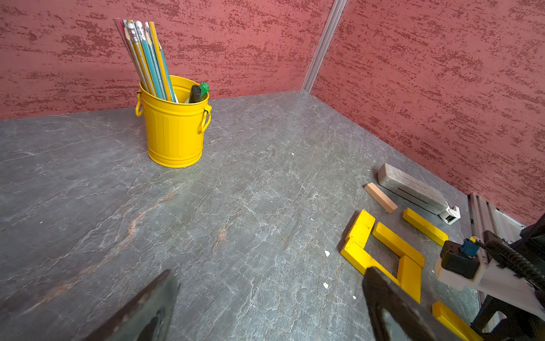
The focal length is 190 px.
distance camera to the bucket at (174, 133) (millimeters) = 297
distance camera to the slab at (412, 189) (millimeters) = 482
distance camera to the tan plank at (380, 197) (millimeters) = 455
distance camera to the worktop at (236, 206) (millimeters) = 322
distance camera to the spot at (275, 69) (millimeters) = 706
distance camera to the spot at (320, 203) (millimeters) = 392
